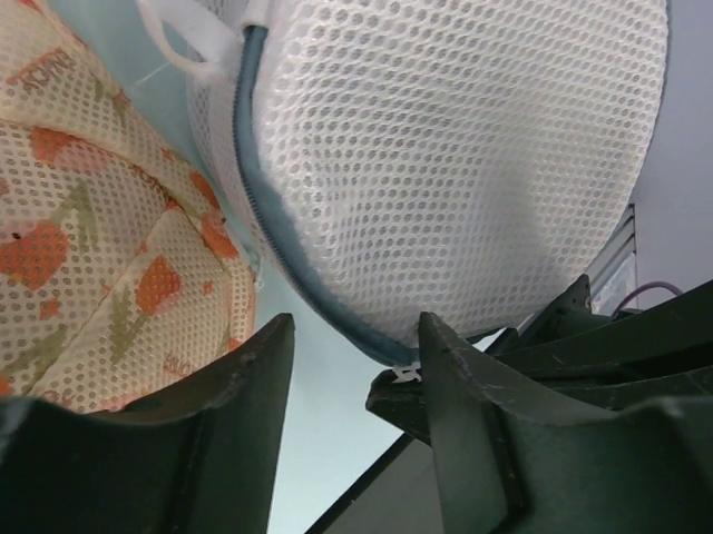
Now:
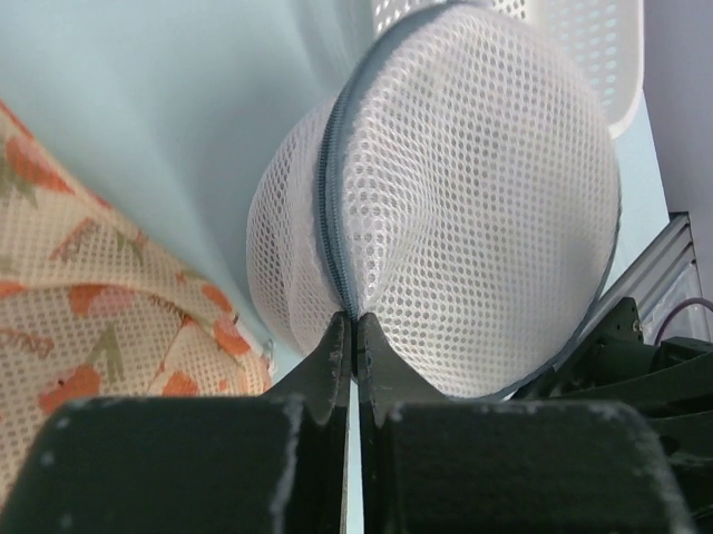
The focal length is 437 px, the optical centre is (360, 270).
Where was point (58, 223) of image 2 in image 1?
[20, 40]
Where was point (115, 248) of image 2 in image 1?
[92, 96]
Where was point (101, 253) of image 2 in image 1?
[75, 96]
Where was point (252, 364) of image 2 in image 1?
[239, 271]
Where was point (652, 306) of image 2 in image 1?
[600, 287]
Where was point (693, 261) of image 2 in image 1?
[634, 251]
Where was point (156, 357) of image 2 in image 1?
[137, 234]
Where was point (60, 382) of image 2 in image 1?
[16, 235]
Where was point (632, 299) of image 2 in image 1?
[586, 276]
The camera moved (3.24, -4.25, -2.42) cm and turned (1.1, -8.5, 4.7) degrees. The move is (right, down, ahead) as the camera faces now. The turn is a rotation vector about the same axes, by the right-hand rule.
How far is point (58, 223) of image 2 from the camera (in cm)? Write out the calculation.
Same point in image 1: (20, 40)
Lens distortion: small
Without the rotation = (20, 40) rotated by (-1.1, 8.5, -4.7) degrees = (101, 95)
Shift in y = 95 - 223 = -128 px
Pixels from centre = 95 - 270 = -175 px
Depth = (focal length · move down - pixels from centre · move ahead) / shift = (437 · (-4.25) - (-175) · (-2.42)) / (-128) = (-1857.25 - 423.5) / (-128) = -2280.75 / (-128) = 17.8 cm
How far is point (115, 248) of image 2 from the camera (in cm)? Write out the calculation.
Same point in image 1: (92, 96)
Lens distortion: small
Without the rotation = (92, 96) rotated by (-1.1, 8.5, -4.7) degrees = (164, 136)
Shift in y = 136 - 248 = -112 px
Pixels from centre = 136 - 270 = -134 px
Depth = (focal length · move down - pixels from centre · move ahead) / shift = (437 · (-4.25) - (-134) · (-2.42)) / (-112) = (-1857.25 - 324.28) / (-112) = -2181.53 / (-112) = 19.5 cm
